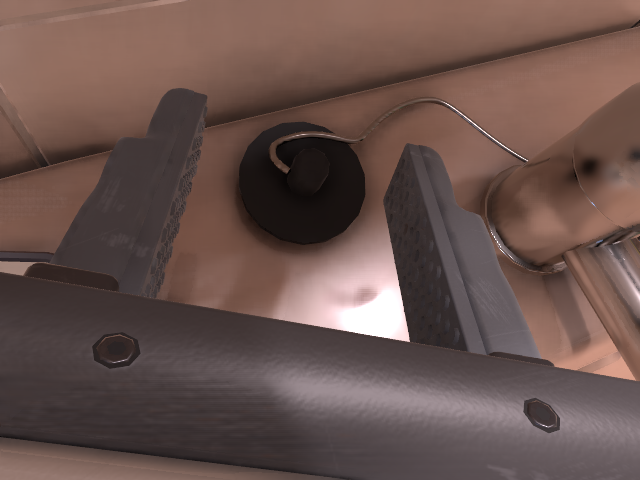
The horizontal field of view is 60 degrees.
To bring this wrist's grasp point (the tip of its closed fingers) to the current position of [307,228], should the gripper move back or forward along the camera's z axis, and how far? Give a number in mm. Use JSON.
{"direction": "forward", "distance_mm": 65}

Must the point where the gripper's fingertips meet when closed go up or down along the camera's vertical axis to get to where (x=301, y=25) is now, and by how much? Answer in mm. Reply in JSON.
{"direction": "up", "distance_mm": 50}

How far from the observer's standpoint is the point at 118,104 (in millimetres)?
196

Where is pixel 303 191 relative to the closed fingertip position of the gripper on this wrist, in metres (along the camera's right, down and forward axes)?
(-0.001, 0.006, 0.063)

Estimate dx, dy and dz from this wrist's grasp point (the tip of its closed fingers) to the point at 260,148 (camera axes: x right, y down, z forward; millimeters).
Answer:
(-19, -12, 69)

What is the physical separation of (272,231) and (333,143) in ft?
0.153

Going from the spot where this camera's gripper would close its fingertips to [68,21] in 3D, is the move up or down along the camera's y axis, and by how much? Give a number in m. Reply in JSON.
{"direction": "up", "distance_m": 0.035}

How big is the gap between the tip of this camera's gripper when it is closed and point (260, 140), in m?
0.074

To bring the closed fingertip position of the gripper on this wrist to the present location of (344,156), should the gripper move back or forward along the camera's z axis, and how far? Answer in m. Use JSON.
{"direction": "forward", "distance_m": 0.077}

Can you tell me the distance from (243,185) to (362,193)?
4.8cm

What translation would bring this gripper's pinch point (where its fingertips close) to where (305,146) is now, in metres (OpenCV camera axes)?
(-0.001, -0.014, 0.074)

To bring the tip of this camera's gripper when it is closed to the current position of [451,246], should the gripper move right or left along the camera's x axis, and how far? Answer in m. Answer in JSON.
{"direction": "right", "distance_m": 0.033}

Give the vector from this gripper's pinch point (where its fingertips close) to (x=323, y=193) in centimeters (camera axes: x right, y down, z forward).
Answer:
(0.6, 0.6, 7.0)

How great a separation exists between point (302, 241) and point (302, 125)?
0.050 meters

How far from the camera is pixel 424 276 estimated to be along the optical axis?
0.117 metres

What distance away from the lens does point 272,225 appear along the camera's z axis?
212mm

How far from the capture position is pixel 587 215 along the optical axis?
19.3 centimetres

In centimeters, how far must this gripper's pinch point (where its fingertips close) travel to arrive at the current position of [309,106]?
9.8

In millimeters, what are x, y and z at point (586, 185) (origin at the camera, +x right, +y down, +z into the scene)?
(89, -18, 185)

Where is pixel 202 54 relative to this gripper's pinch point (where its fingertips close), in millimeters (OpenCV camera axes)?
(-35, -38, 35)
